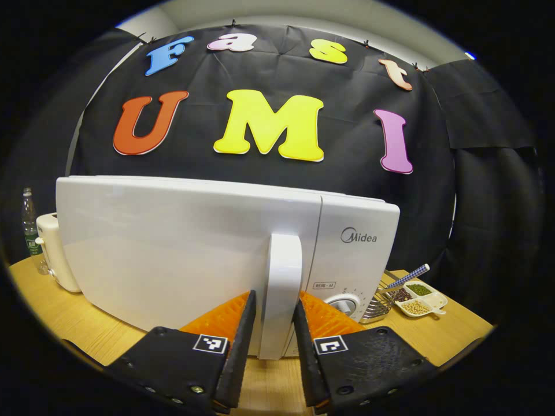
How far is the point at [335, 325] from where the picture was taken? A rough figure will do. The point at [335, 325] has a depth from the camera of 8 cm.
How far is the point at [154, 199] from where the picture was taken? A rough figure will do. The point at [154, 199] has a depth from the camera of 11 cm.
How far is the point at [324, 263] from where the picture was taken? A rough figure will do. The point at [324, 263] has a depth from the camera of 13 cm.
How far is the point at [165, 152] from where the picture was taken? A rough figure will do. The point at [165, 152] has a depth from the camera of 49 cm.
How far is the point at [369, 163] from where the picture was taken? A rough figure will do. The point at [369, 163] has a depth from the camera of 54 cm.
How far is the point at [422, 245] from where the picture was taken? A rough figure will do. The point at [422, 245] has a depth from the camera of 57 cm.
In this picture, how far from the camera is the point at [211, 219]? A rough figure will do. Along the camera's viewing axis, the point at [211, 219] is 12 cm out.
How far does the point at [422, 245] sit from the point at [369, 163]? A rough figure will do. From the point at [369, 163] to the point at [422, 245] it is 45 cm.
